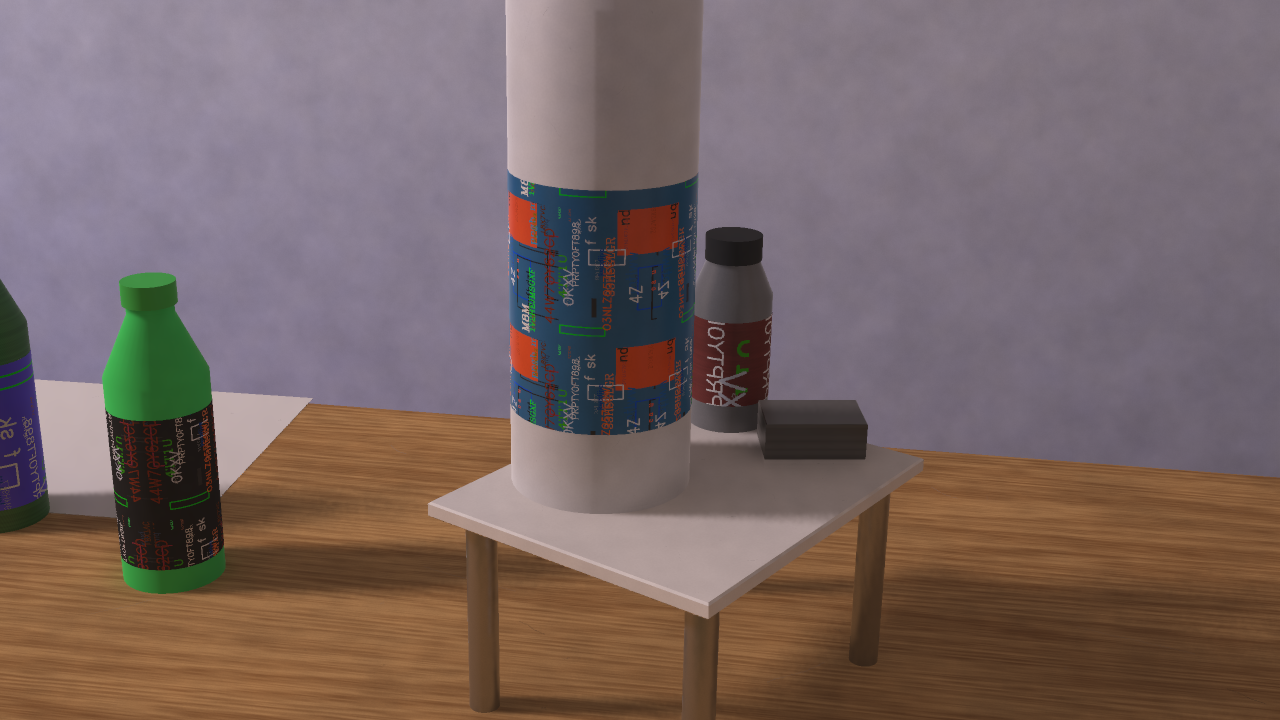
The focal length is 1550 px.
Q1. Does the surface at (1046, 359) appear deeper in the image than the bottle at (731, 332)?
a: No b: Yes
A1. b

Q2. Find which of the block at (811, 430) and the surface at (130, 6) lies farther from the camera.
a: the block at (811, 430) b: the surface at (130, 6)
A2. b

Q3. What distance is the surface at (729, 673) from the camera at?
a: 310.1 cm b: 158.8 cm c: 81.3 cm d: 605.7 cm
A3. c

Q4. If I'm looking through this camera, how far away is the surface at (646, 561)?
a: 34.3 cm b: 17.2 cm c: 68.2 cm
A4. c

